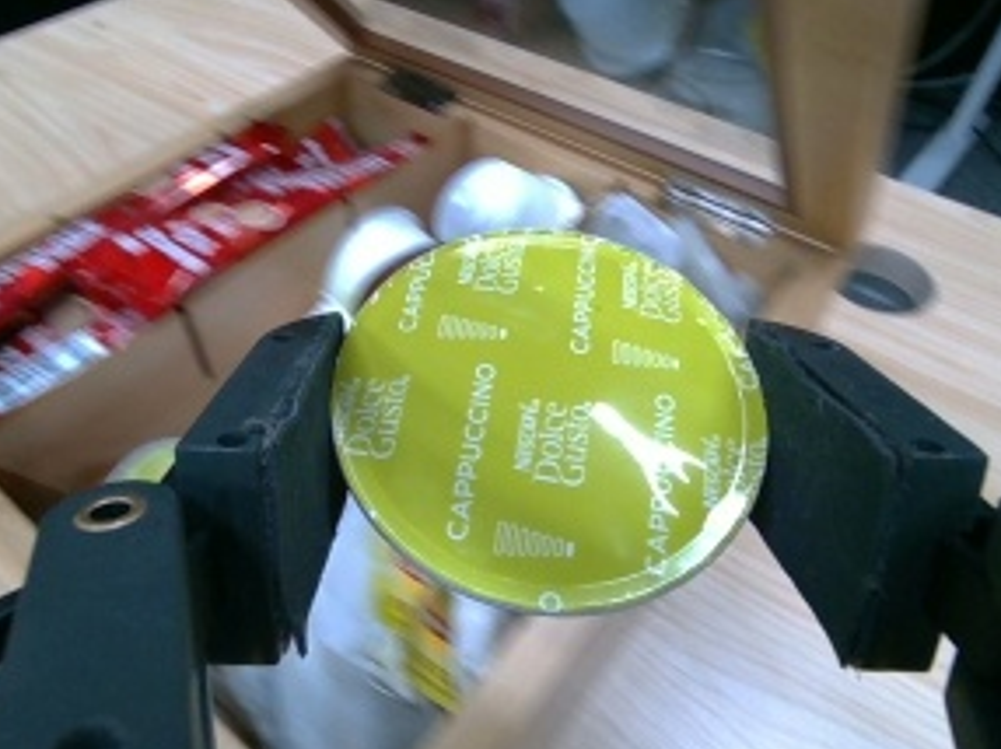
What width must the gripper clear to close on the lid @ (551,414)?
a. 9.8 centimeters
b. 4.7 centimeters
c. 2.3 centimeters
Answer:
b.
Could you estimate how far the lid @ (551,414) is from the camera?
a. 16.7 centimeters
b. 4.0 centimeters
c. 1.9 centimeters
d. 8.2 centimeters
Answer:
d.
